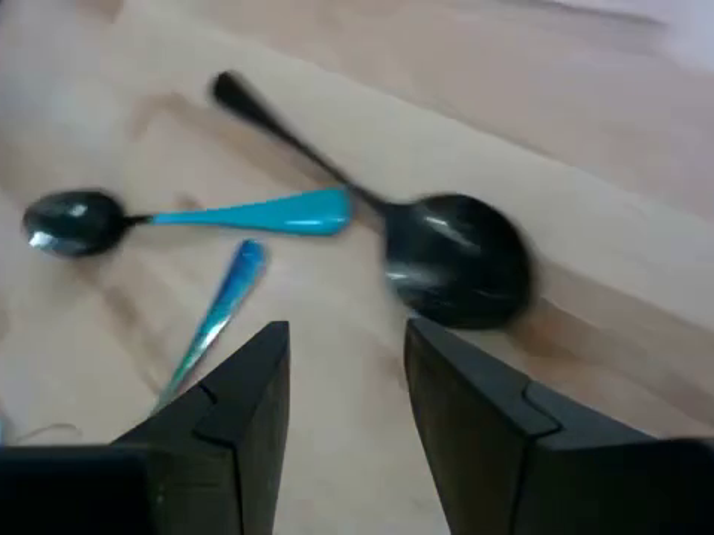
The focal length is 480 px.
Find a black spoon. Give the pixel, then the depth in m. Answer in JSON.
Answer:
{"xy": [454, 260], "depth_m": 0.164}

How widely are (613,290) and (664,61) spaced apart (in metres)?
0.08

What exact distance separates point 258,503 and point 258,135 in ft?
0.65

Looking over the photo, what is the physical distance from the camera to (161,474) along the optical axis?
0.122 ft

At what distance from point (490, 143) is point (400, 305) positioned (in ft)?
0.23

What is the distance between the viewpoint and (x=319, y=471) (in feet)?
0.61

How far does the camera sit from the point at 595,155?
17.2 cm

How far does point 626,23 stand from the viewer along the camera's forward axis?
178 millimetres

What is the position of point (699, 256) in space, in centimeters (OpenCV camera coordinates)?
(10.2, -0.3, 15.3)

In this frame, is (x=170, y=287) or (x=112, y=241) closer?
(x=170, y=287)

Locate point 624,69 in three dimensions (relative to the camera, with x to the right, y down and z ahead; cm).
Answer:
(9.2, -6.9, 17.5)

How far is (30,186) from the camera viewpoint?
1.052 ft

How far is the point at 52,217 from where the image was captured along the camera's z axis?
255mm

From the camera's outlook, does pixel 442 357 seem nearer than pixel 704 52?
Yes

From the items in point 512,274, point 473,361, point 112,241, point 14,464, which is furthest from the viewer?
point 112,241

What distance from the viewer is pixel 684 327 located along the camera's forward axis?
0.494 feet

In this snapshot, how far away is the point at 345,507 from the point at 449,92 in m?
0.17

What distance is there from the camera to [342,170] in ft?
0.70
